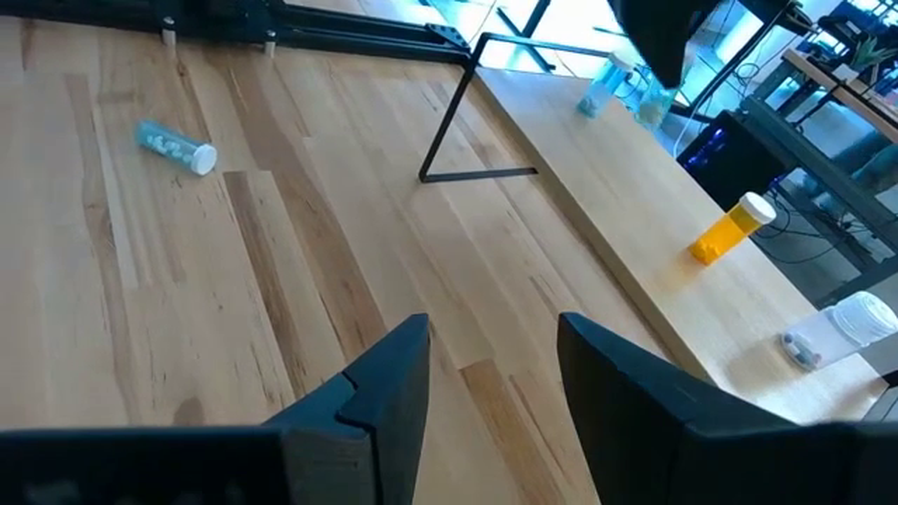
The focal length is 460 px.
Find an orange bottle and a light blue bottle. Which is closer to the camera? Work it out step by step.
Orange bottle: at (752, 212), depth ~ 33.2 cm
Light blue bottle: at (191, 153), depth ~ 39.6 cm
Comparison: 33.2 < 39.6
Answer: orange bottle
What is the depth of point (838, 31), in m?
2.628
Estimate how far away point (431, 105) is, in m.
0.635
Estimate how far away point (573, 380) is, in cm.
9.5
